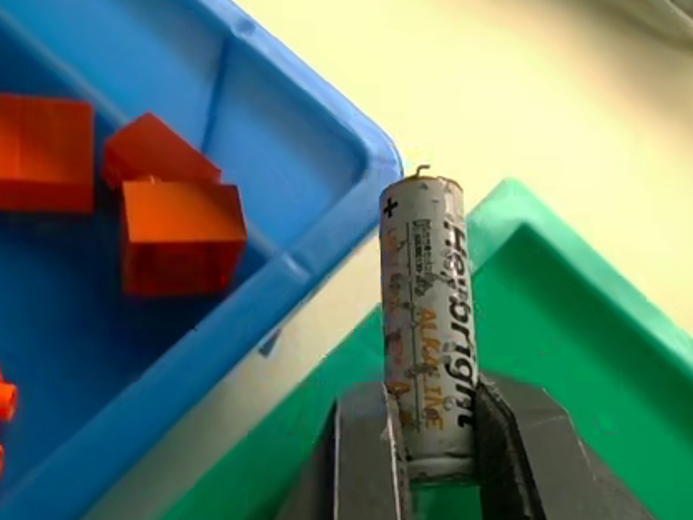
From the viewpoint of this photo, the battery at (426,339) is 9 cm away.
